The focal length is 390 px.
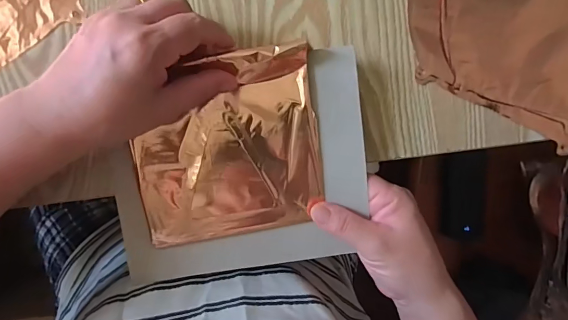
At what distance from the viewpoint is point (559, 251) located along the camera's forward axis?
64.0 centimetres

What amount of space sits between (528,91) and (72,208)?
508mm

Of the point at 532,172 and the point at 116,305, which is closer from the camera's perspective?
the point at 116,305

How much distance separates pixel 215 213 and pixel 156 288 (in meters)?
0.08

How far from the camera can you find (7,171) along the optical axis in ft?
0.76

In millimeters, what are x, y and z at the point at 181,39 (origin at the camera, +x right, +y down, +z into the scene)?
(-62, -73, 237)

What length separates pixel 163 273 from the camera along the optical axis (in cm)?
30.2

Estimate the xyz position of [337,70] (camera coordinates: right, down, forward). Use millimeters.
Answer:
(41, -68, 297)

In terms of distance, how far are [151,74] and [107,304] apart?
0.18m

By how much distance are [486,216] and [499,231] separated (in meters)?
0.03

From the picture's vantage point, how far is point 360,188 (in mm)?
307

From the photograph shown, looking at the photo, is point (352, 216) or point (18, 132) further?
point (352, 216)

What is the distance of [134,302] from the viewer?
29.5 cm

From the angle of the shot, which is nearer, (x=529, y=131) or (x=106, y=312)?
(x=106, y=312)

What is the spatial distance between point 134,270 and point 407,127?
24.9 centimetres

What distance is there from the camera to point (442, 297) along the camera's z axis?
0.29 metres

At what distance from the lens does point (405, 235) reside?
0.29m

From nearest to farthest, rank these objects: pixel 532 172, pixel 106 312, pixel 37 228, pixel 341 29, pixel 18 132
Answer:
pixel 18 132
pixel 106 312
pixel 341 29
pixel 37 228
pixel 532 172

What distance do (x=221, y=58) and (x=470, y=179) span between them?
0.57 metres

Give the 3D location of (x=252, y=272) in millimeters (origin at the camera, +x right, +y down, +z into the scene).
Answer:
(-26, 94, 326)

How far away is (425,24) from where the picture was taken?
12.82 inches

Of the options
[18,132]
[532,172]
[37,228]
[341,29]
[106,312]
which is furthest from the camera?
[532,172]

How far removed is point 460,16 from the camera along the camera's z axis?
13.04 inches
